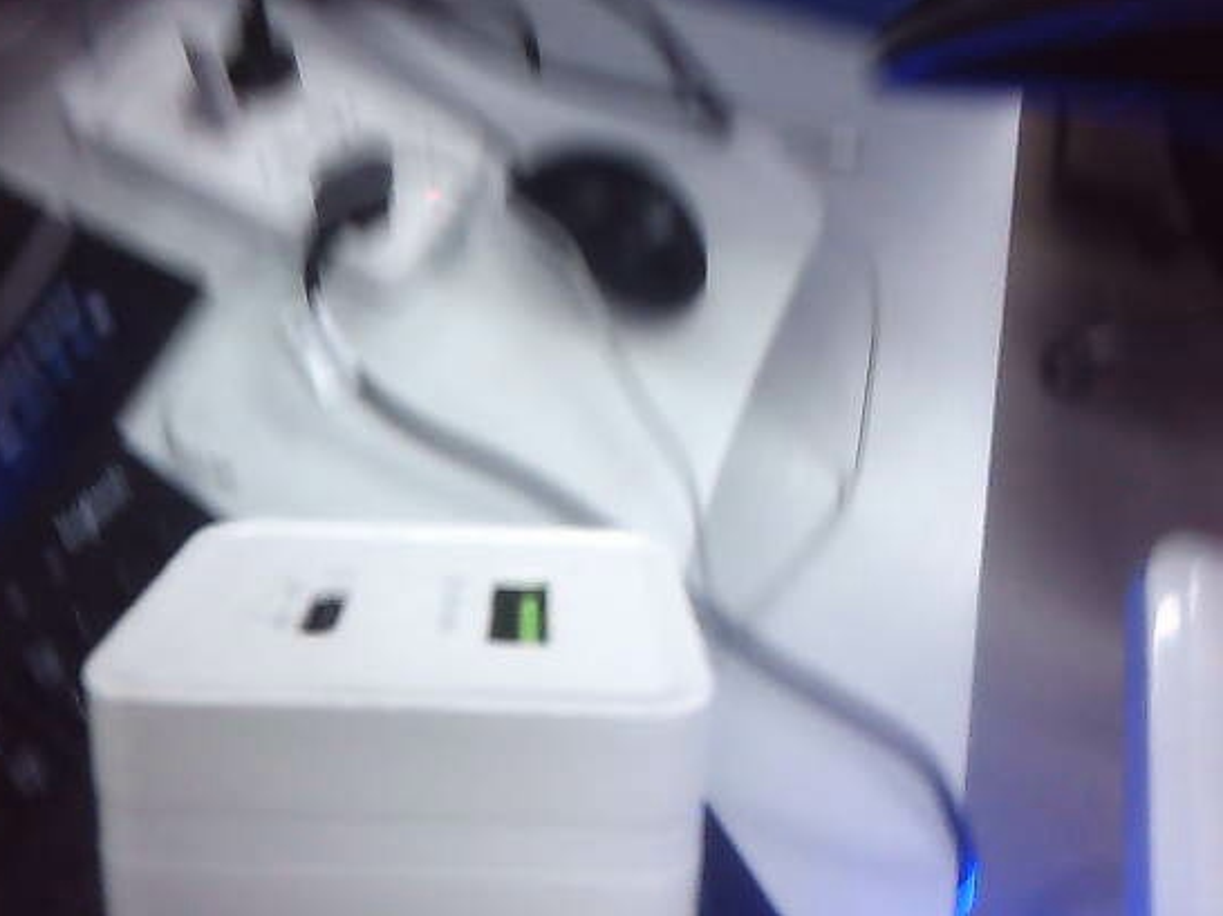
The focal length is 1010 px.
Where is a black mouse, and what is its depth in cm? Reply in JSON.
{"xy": [619, 222], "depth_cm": 46.4}
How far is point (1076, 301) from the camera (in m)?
1.645
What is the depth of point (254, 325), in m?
0.453
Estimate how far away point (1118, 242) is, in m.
1.732
